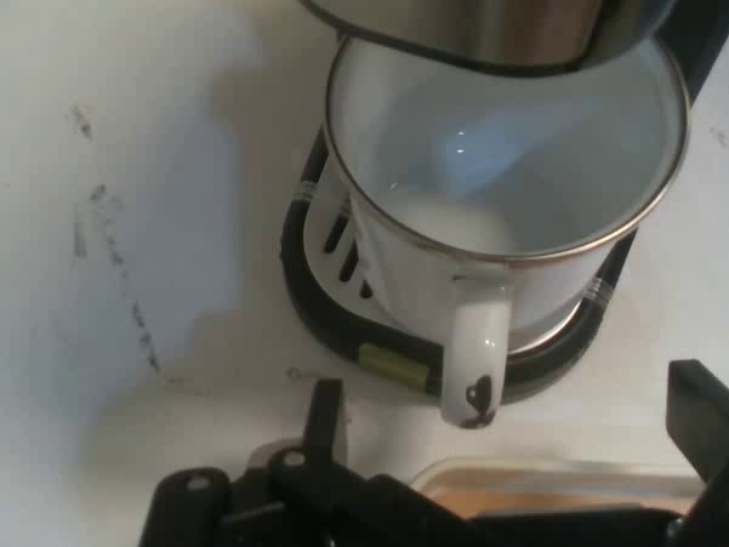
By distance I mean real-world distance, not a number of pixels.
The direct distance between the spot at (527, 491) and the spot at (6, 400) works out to 0.173 meters.
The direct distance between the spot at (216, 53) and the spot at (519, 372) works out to 0.184 meters.
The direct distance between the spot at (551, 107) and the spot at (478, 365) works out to 0.084 meters.
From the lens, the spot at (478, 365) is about 0.168 meters away.
